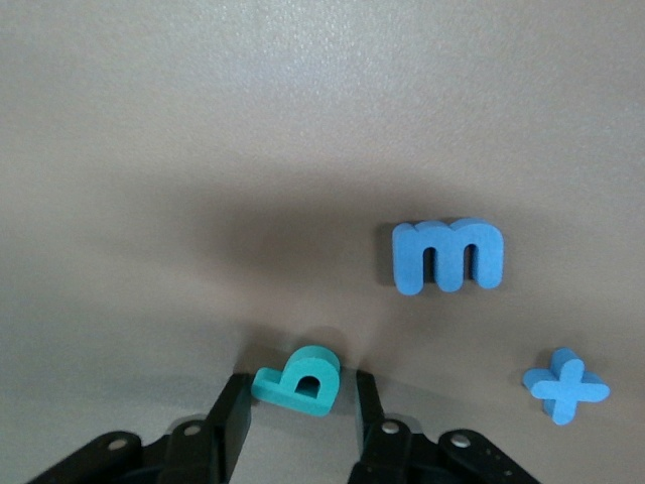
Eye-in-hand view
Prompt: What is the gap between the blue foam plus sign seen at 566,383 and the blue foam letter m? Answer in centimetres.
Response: Approximately 4.2 centimetres

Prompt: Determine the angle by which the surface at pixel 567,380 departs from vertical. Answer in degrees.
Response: Approximately 87 deg

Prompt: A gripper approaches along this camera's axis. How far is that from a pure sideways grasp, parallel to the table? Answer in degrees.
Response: Approximately 73 deg

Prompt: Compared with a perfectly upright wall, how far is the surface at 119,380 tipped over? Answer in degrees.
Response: Approximately 90 deg

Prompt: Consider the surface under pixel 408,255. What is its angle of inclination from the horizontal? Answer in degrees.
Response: Approximately 1 deg

